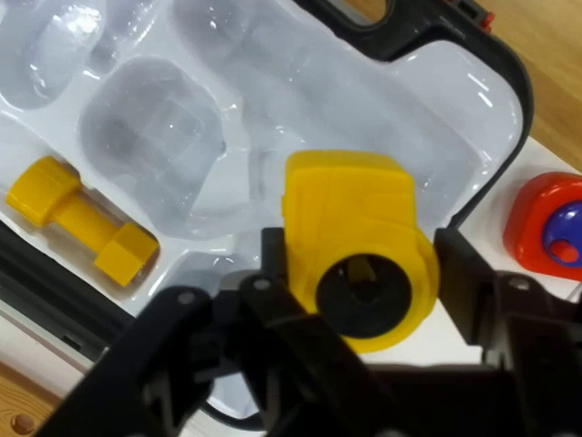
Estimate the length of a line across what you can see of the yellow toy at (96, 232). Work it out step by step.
Real size ~ 6.6 cm
Endpoints: (23, 173), (141, 268)
Size in the image = sqrt((141 - 23)**2 + (268 - 173)**2) = 151 px
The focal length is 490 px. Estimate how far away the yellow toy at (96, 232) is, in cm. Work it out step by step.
Distance = focal length * real size / size in the image = 490 * 6.6 / 151 = 21.4 cm
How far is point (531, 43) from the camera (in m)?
0.37
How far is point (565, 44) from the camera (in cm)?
36.6
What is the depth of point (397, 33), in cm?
22.6
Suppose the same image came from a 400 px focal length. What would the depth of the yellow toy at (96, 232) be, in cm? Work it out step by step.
Distance = focal length * real size / size in the image = 400 * 6.6 / 151 = 17.5 cm
